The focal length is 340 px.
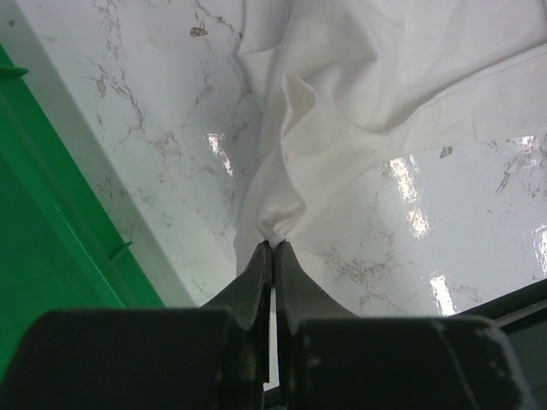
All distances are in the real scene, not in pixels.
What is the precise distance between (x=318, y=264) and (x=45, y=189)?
0.184m

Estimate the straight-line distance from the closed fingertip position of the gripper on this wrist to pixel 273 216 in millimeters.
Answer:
15

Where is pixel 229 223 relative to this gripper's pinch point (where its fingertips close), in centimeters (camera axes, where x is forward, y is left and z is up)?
(9.9, 3.5, 0.6)

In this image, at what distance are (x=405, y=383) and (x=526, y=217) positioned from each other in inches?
11.62

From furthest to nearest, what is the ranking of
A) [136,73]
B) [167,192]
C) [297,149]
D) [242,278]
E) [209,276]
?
[209,276] > [167,192] > [136,73] > [297,149] > [242,278]

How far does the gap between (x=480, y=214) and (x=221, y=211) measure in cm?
19.9

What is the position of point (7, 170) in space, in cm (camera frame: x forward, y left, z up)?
(22.6, 18.5, 2.5)

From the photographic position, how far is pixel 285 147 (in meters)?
0.184

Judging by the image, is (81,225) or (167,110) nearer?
(81,225)

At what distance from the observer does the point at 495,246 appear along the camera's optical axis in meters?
0.267

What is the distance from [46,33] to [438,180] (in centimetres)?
28.1

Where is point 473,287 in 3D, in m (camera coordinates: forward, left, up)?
(0.276, -0.162, -0.067)

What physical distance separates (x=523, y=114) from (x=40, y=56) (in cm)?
32.8

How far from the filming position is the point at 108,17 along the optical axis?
0.206m

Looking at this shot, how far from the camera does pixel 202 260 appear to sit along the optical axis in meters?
0.256

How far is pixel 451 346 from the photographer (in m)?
0.032

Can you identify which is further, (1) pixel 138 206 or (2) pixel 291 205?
(1) pixel 138 206

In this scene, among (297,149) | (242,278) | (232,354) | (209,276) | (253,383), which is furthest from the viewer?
(209,276)

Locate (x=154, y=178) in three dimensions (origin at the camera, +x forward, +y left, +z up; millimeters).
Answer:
(236, 88, 20)

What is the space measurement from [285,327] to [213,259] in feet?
0.734

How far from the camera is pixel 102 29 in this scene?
20.7cm

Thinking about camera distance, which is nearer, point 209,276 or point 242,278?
point 242,278

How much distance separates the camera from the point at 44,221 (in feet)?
0.780

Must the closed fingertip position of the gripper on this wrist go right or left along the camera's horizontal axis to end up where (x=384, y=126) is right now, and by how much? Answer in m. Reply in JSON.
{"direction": "right", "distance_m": 0.069}

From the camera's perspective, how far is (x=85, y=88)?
217 millimetres

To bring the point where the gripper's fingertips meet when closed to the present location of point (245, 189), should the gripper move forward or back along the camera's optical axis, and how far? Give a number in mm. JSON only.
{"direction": "forward", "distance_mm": 93}

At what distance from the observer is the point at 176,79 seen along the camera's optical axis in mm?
218
